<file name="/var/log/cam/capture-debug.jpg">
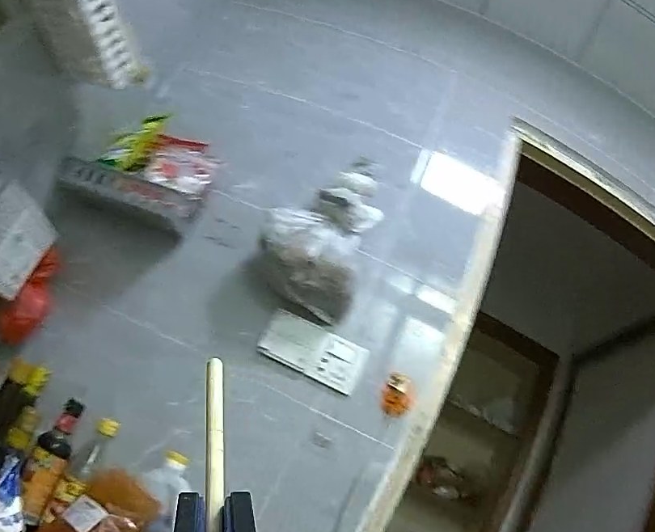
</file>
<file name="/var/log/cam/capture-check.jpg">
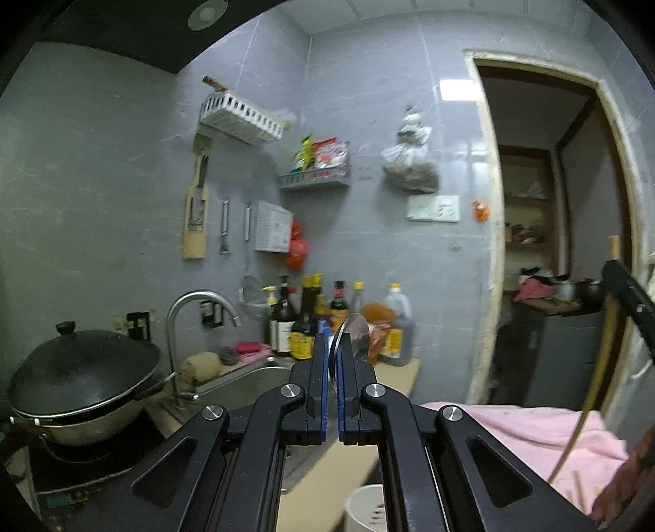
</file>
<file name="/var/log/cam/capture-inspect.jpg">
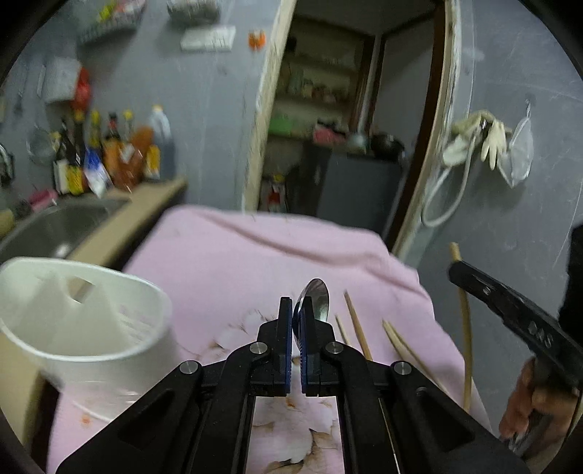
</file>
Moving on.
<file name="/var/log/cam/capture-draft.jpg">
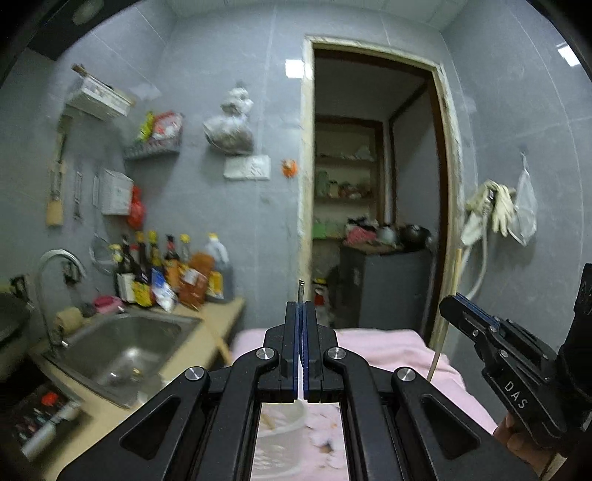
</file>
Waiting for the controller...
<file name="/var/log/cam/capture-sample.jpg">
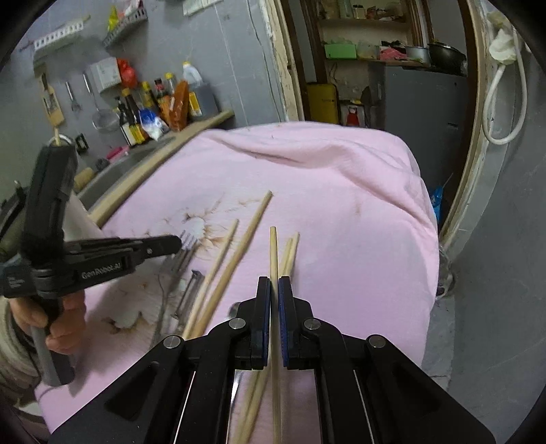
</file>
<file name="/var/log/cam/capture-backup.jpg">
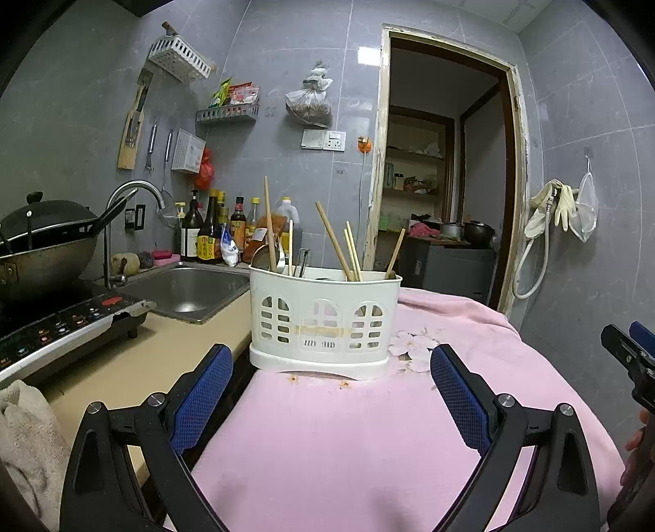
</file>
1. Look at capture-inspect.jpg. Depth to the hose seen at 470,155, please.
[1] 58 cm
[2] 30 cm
1
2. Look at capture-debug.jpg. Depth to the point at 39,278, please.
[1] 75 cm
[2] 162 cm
1
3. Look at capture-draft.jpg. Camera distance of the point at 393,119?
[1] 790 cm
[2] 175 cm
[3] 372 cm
2
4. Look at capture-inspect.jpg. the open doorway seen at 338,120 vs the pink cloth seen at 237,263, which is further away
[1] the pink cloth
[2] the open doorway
2
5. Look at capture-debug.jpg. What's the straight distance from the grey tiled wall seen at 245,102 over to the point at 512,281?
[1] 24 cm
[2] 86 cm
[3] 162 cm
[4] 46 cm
3
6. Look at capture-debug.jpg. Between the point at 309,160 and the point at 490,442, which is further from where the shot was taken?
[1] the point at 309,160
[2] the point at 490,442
2
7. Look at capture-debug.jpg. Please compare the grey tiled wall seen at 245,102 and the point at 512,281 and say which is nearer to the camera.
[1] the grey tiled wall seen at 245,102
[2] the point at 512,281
1
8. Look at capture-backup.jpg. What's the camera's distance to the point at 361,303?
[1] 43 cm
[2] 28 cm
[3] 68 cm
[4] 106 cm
2
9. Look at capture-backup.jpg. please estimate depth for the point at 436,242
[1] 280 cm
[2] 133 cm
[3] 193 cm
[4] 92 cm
2
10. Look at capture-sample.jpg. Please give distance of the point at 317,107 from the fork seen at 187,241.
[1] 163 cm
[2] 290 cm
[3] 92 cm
1
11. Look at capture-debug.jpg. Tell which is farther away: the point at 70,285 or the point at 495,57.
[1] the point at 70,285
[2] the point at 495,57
2
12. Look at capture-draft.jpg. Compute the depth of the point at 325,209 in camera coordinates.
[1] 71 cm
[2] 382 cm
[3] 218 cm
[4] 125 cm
3
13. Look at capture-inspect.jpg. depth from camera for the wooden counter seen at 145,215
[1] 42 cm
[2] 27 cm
1
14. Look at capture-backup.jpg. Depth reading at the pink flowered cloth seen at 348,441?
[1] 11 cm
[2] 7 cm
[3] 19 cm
3
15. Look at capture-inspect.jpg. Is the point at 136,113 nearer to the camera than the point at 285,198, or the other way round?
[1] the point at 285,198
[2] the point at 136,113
2
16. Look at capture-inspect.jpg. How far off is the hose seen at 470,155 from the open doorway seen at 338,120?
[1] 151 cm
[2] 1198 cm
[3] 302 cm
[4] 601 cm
1
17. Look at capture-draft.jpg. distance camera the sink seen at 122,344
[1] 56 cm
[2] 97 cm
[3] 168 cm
1
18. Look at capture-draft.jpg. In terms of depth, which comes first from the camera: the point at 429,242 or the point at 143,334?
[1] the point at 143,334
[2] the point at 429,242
1
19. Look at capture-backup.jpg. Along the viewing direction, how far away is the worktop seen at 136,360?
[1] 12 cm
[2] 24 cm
2
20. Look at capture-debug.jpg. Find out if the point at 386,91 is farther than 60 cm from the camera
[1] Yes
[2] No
1
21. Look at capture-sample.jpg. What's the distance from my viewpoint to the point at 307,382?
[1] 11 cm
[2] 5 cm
1
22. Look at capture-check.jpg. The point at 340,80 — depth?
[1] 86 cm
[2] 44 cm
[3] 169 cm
1
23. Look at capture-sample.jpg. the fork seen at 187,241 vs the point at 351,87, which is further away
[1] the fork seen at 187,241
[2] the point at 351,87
2
